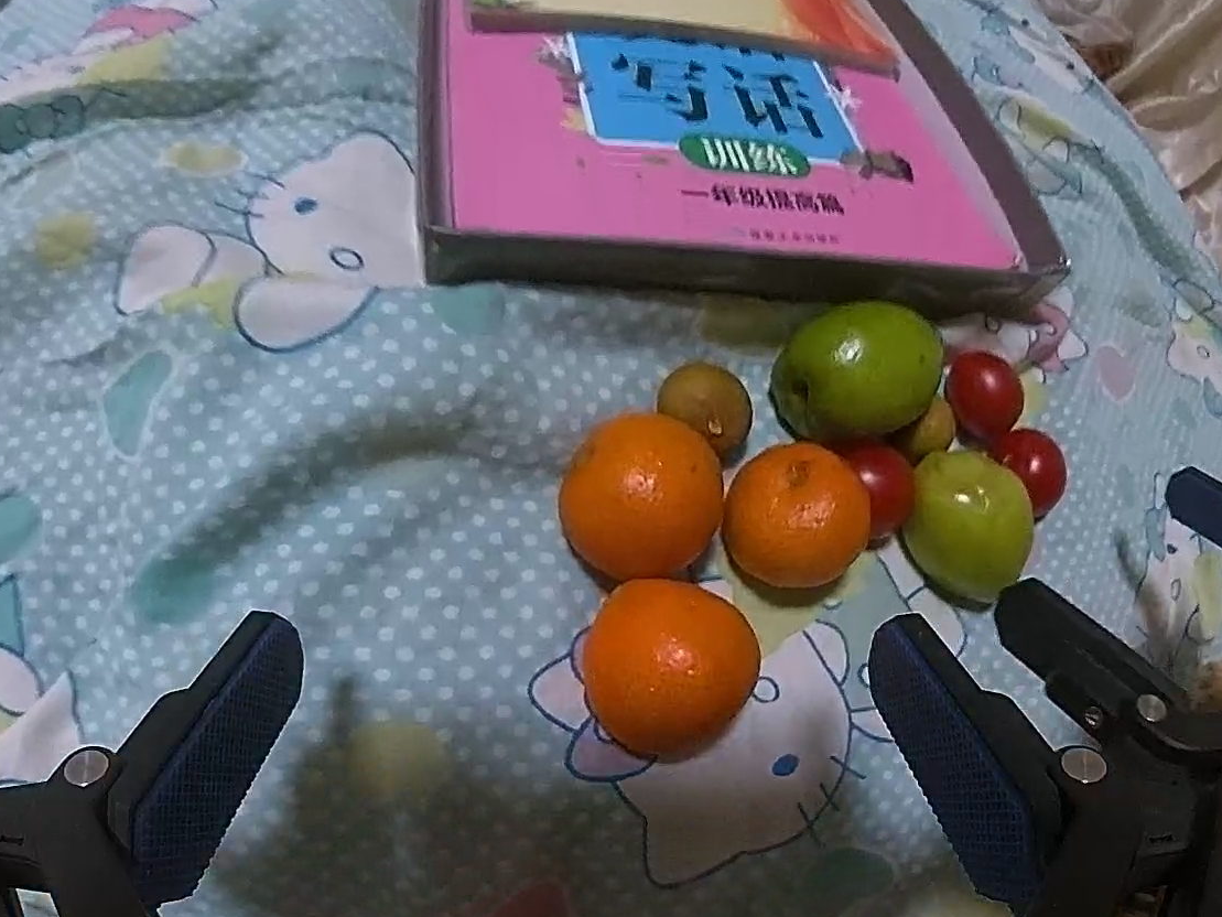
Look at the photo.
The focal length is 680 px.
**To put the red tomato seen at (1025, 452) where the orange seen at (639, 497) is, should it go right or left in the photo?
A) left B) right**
A)

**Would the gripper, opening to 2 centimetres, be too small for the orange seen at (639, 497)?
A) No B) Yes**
B)

